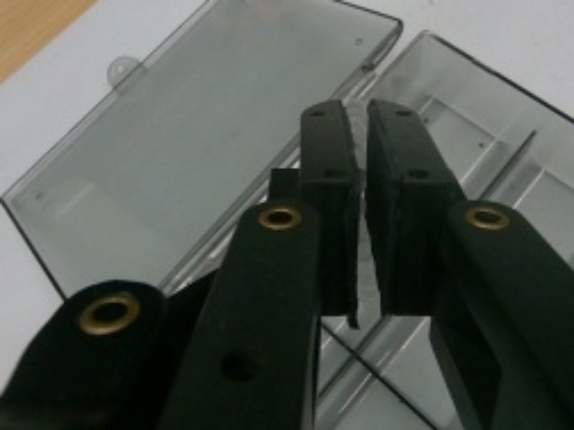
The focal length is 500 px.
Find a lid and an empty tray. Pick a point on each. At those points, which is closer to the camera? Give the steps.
Lid: at (190, 108), depth ≈ 26.4 cm
Empty tray: at (543, 176), depth ≈ 22.5 cm
Compare the depths: 22.5 < 26.4
Answer: empty tray
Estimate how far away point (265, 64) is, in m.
0.269
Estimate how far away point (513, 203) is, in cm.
22.2
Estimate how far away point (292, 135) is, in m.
0.250
